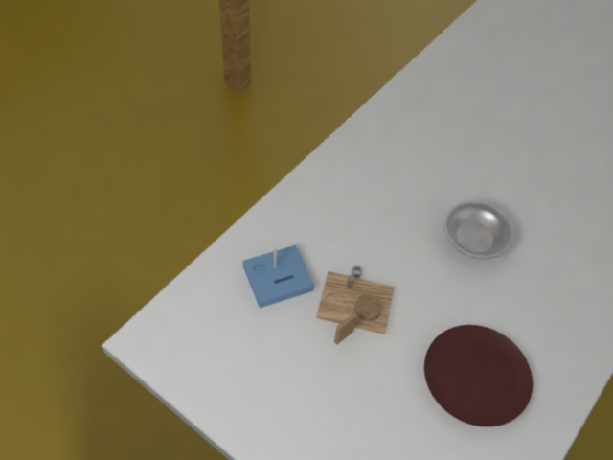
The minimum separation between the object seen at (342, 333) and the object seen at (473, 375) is 4.4 in.
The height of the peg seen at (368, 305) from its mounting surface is 0.4 in.
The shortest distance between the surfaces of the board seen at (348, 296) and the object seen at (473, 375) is 2.6 in.
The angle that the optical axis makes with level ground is 55 degrees.
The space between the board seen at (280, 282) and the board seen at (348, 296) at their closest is 0.6 in.
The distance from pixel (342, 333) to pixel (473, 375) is 7.9 in.
